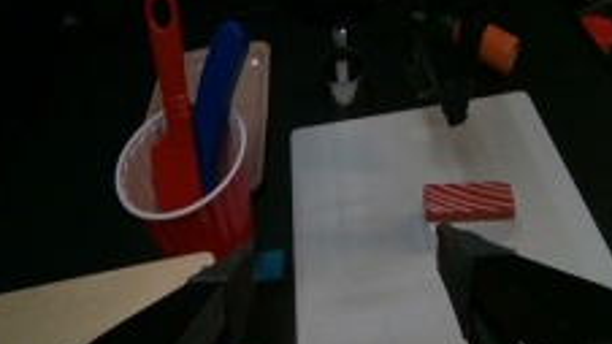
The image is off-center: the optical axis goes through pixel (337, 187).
Give me the signed offset of the sushi from the camera along each of the axes x right, y down, z forward, in centimetres.

(12.3, 1.1, 36.4)

Give the 3D coordinates of the red cup relative to the camera origin, in centimetres, with the axis convention x right, y down, z forward.

(-9.3, 2.4, 31.7)

